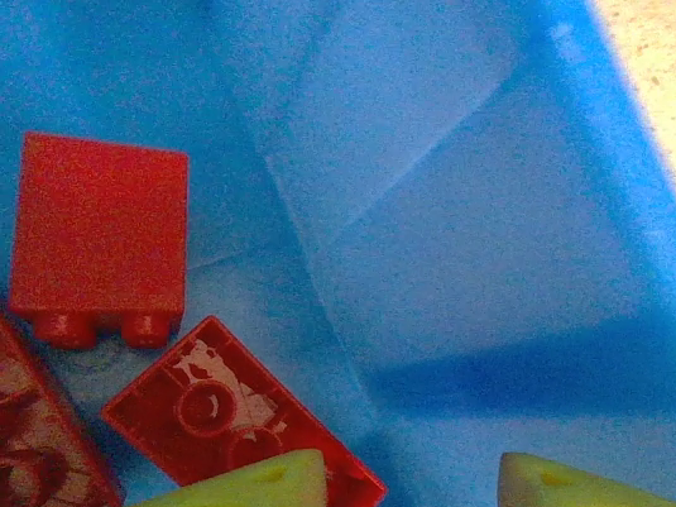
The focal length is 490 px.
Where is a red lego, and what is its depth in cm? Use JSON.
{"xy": [99, 242], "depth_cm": 10.4}
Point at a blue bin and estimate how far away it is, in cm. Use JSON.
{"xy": [442, 234], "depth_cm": 9.6}
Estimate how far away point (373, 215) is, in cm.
11.5
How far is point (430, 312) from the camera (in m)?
0.110
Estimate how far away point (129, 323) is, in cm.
10.8
